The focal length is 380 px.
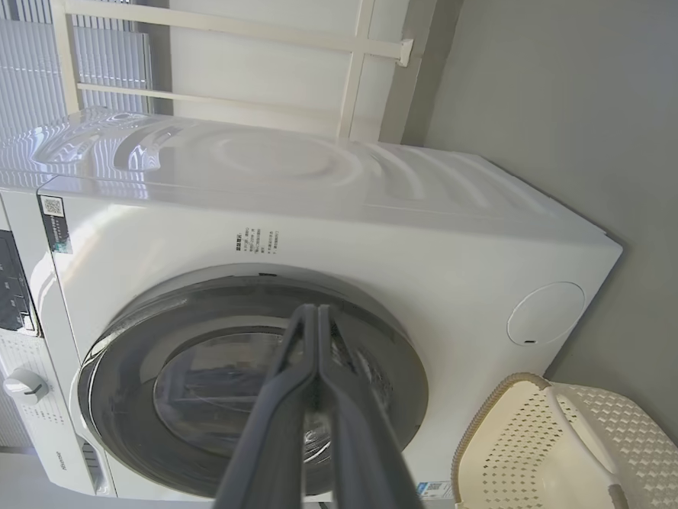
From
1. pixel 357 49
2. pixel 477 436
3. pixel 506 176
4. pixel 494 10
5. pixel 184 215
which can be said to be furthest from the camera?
pixel 357 49

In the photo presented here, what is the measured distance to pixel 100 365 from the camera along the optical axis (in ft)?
1.35

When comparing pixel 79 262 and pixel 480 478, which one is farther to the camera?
pixel 480 478

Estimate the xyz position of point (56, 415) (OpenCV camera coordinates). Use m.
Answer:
(-0.411, 0.236, 0.499)

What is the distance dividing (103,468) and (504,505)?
62.8 cm

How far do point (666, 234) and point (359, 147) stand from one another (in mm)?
442

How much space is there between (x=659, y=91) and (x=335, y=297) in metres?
0.47

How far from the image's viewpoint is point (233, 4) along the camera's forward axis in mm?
971

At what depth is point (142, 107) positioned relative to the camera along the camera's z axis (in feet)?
3.34

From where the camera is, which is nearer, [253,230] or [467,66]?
[253,230]

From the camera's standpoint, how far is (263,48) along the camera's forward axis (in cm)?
102.3

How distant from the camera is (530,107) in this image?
0.70 meters

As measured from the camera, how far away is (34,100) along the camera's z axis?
37.01 inches

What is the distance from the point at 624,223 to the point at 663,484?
30.1 cm

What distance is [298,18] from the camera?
101.7cm

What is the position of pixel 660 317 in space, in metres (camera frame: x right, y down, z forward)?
(0.370, 0.072, 0.448)

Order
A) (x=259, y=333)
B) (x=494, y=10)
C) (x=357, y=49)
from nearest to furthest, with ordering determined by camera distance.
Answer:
(x=259, y=333) < (x=494, y=10) < (x=357, y=49)

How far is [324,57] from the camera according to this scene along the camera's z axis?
106.2cm

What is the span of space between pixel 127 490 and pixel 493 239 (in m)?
0.70

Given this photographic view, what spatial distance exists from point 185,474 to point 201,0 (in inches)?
43.57

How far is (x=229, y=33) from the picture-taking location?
3.239 feet

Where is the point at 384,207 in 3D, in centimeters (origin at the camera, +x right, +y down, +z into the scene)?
(5.5, -5.6, 45.4)
